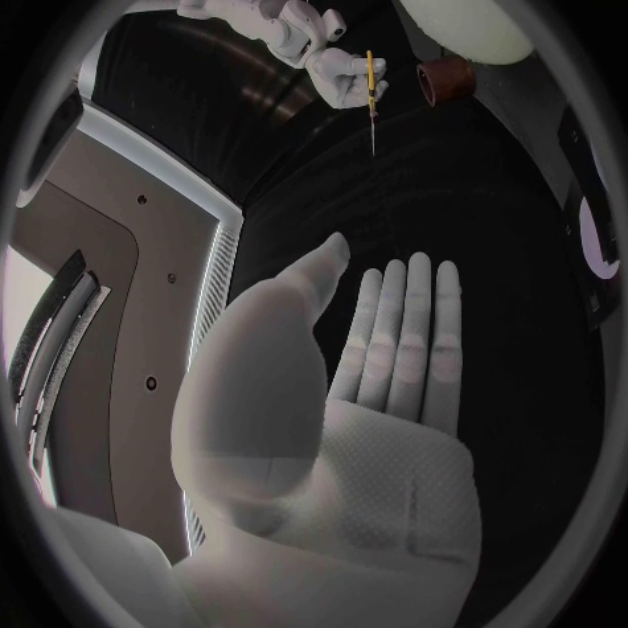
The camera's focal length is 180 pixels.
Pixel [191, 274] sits 1171 millimeters from the camera.
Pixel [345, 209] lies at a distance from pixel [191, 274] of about 1168 millimeters.
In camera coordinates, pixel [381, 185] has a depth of 614 millimeters.
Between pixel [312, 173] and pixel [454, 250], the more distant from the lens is pixel [312, 173].
